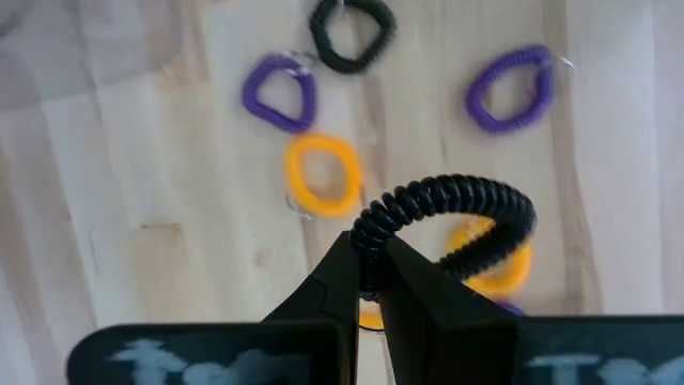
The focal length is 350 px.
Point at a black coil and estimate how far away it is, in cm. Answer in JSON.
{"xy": [445, 194], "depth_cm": 9.7}
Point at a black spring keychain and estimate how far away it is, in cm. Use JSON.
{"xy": [345, 65], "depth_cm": 21.4}
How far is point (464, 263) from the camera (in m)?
0.117
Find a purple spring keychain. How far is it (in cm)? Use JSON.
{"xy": [279, 62], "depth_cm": 22.1}
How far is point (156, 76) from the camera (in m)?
0.236
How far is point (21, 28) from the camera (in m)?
0.245
